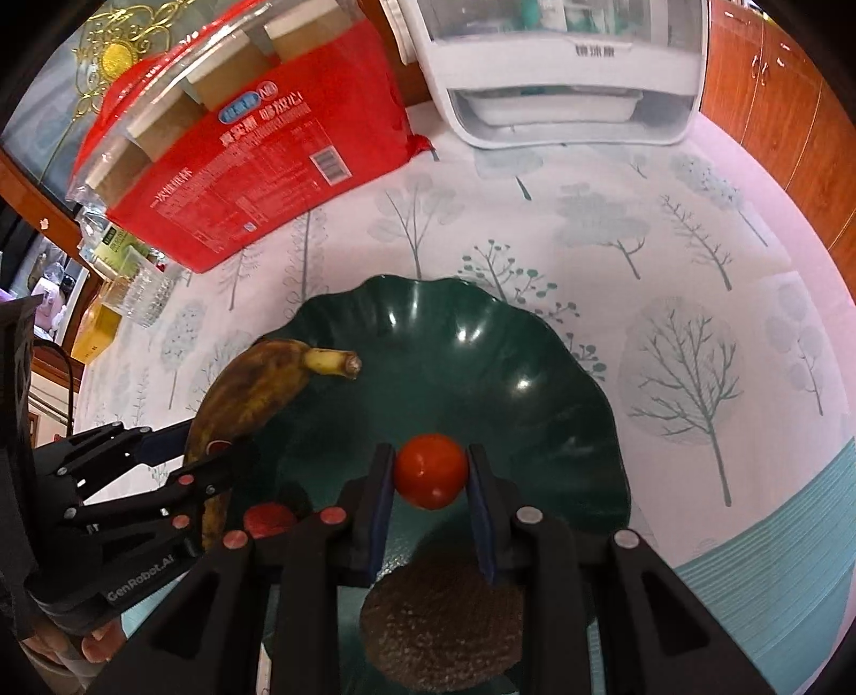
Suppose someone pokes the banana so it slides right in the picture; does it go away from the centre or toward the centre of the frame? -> Toward the centre
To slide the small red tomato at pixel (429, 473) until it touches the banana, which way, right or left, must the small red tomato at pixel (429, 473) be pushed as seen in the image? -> Left
